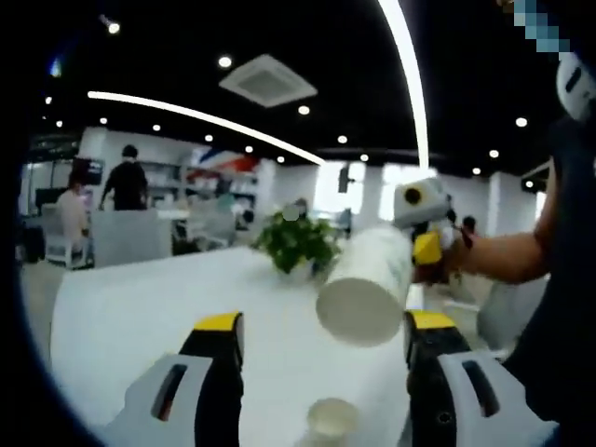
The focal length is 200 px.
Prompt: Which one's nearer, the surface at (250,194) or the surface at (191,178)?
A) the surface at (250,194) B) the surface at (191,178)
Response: B)

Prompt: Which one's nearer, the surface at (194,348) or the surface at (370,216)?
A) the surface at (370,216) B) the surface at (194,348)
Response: B)

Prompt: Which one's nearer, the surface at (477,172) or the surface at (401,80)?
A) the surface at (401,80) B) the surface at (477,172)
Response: A)

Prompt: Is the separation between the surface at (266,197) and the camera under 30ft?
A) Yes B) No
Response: A)

